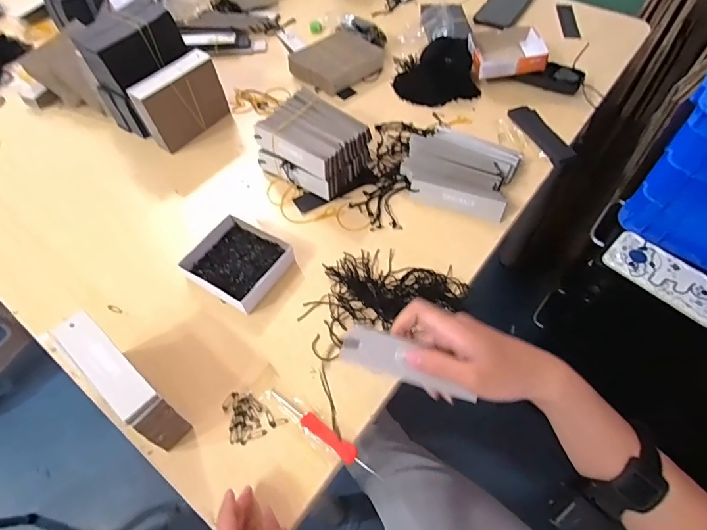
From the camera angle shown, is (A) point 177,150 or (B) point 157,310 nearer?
(B) point 157,310

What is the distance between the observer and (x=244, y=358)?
467mm

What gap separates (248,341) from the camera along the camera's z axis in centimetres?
47.7

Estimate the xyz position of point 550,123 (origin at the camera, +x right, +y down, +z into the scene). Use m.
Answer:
(0.320, -0.230, 0.689)

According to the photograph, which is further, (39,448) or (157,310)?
(39,448)

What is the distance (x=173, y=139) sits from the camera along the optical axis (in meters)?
0.641

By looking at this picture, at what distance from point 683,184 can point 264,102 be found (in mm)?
640

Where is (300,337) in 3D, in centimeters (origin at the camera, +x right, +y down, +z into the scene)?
(-6.0, 8.2, 48.1)

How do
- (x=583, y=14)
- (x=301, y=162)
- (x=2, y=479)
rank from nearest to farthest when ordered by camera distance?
(x=301, y=162) < (x=583, y=14) < (x=2, y=479)

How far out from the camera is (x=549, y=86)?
0.699m

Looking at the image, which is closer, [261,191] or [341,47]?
[261,191]

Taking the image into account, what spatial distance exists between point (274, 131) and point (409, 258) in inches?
9.74

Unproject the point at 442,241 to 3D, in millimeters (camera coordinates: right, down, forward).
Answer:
(115, -30, 547)

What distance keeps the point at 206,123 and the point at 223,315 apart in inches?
13.72

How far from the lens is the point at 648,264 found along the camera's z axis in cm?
63.4

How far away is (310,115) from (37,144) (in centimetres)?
44.9

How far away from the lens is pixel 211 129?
0.689 metres

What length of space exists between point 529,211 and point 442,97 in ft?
1.884

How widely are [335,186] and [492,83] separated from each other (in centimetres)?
36.3

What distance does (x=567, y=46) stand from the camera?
0.785 metres

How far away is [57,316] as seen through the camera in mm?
498

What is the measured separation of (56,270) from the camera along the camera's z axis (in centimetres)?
53.4

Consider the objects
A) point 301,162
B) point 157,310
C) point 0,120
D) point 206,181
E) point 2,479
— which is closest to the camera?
point 157,310
